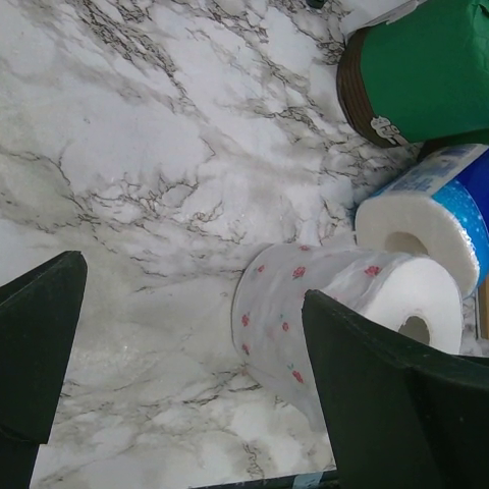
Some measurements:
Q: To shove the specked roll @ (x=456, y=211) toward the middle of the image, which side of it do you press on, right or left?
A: right
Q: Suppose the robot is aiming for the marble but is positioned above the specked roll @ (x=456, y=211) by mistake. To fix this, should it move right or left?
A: left
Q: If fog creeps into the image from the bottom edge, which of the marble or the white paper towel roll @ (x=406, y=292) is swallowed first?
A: the white paper towel roll
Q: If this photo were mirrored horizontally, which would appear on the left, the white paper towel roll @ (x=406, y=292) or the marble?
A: the white paper towel roll
